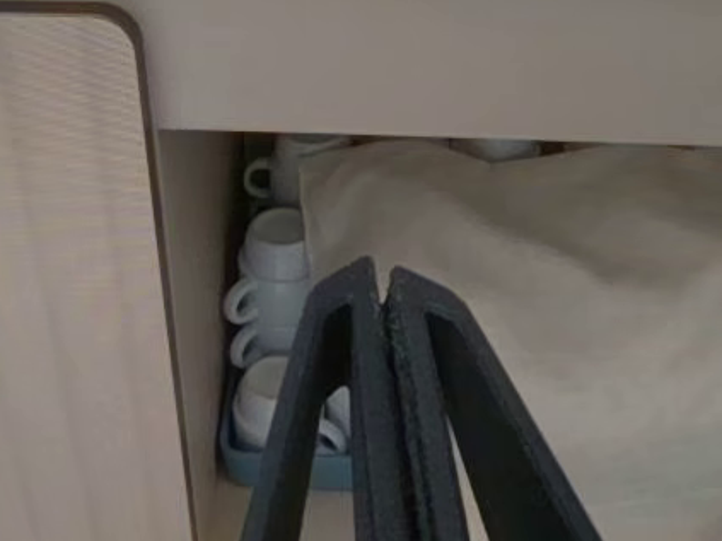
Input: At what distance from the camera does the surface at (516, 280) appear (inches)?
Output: 32.7
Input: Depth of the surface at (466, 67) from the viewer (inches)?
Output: 22.0
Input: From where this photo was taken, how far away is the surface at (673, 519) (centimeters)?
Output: 86.0
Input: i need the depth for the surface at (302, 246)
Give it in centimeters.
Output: 86.9
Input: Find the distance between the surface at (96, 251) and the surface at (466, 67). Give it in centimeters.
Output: 22.7
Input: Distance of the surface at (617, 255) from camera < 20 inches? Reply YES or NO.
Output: NO
